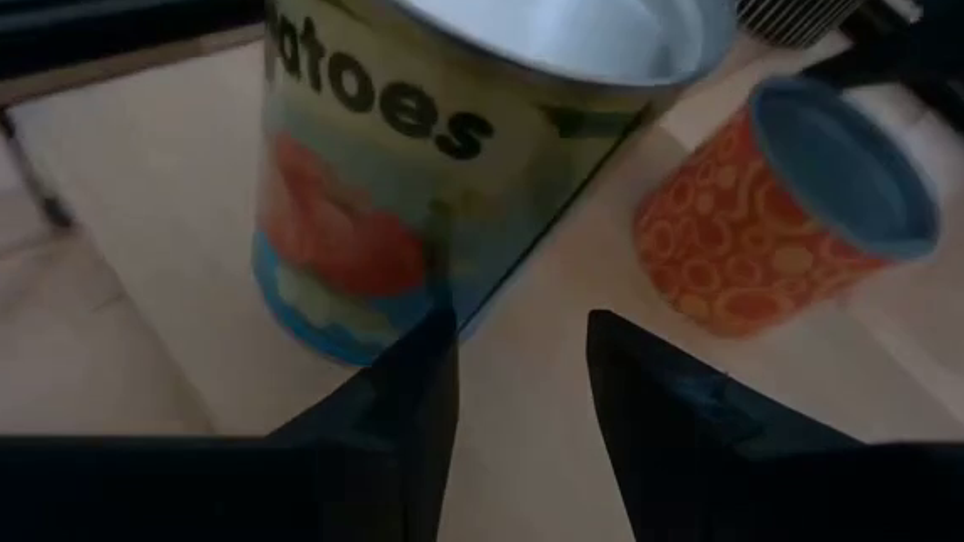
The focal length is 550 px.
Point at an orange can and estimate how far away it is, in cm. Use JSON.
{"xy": [791, 207], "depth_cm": 13.7}
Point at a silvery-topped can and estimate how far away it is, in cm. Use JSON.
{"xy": [476, 54], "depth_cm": 6.1}
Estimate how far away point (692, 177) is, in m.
0.166
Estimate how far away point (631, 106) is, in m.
0.068
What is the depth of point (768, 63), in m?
0.397
